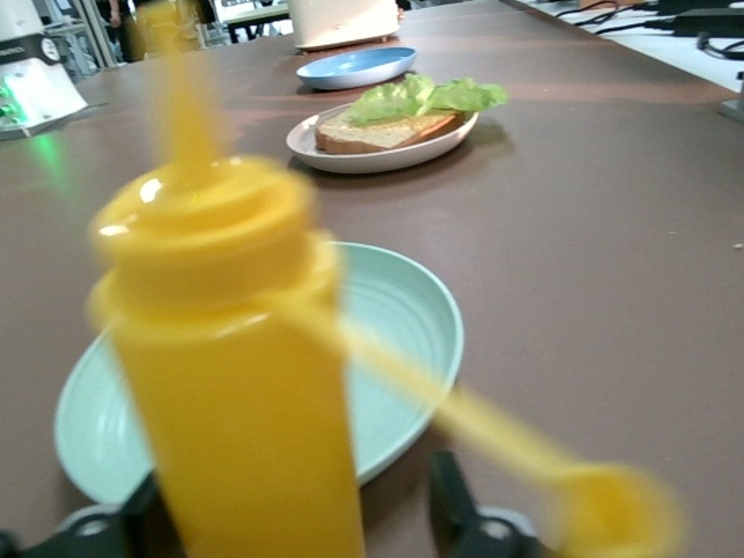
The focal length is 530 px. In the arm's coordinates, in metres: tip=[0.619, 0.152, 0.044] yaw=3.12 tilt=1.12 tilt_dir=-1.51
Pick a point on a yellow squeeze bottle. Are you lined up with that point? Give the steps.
Yellow squeeze bottle: pixel (208, 243)
Going straight down, the gripper lands at: (315, 470)
Offset right in the picture ≈ 0.005 m, after correcting for the viewing angle (in raw pixels, the point is left of the landing spot)
Offset up in the picture ≈ -0.030 m, after correcting for the viewing angle (in raw pixels, the point is above the landing spot)
Picture right, in the arm's axes = (cos(yaw), sin(yaw)) = (cos(3.12), sin(3.12)) = (-1.000, 0.022)
Picture up, in the arm's axes = (-sin(yaw), cos(yaw)) = (-0.022, -1.000)
Move = offset right × picture right + offset up × picture up = 0.005 × (-1.000, 0.022) + (-0.030) × (-0.022, -1.000) = (-0.004, 0.030) m
Target = tip + move = (0.619, 0.152) + (-0.004, 0.030) = (0.615, 0.182) m
Length of the move = √((-0.004)² + 0.030²) = 0.030 m
Lined up (within 0.02 m)? 0.030 ≥ 0.02, so no
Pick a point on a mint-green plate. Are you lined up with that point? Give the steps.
Mint-green plate: pixel (395, 298)
Going straight down, the gripper lands at: (315, 470)
Offset right in the picture ≈ 0.033 m
Offset up in the picture ≈ 0.139 m
Picture right, in the arm's axes = (cos(yaw), sin(yaw)) = (cos(3.12), sin(3.12)) = (-1.000, 0.022)
Picture up, in the arm's axes = (-sin(yaw), cos(yaw)) = (-0.022, -1.000)
Move = offset right × picture right + offset up × picture up = 0.033 × (-1.000, 0.022) + 0.139 × (-0.022, -1.000) = (-0.036, -0.138) m
Target = tip + move = (0.619, 0.152) + (-0.036, -0.138) = (0.583, 0.014) m
Length of the move = √((-0.036)² + (-0.138)²) = 0.143 m
Lined up (within 0.02 m)? 0.143 ≥ 0.02, so no
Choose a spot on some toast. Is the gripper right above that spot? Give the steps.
Toast: pixel (338, 136)
Going straight down, the gripper lands at: (315, 470)
Offset right in the picture ≈ 0.002 m
Offset up in the picture ≈ 0.432 m
Picture right, in the arm's axes = (cos(yaw), sin(yaw)) = (cos(3.12), sin(3.12)) = (-1.000, 0.022)
Picture up, in the arm's axes = (-sin(yaw), cos(yaw)) = (-0.022, -1.000)
Move = offset right × picture right + offset up × picture up = 0.002 × (-1.000, 0.022) + 0.432 × (-0.022, -1.000) = (-0.012, -0.432) m
Target = tip + move = (0.619, 0.152) + (-0.012, -0.432) = (0.607, -0.280) m
Length of the move = √((-0.012)² + (-0.432)²) = 0.432 m
Lined up (within 0.02 m)? 0.432 ≥ 0.02, so no
